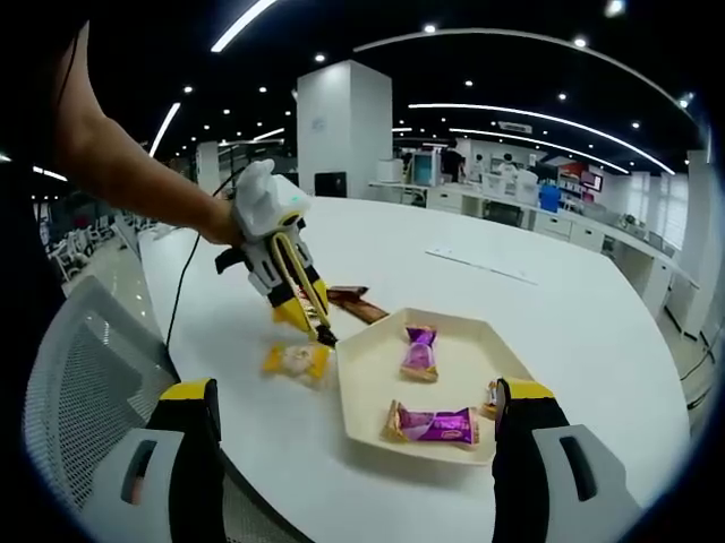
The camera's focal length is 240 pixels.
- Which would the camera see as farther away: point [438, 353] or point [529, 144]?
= point [529, 144]
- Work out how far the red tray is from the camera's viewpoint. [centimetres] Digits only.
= Not in this picture
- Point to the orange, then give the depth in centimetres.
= Orange not visible
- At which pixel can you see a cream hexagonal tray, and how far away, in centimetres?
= [367, 397], 22 centimetres
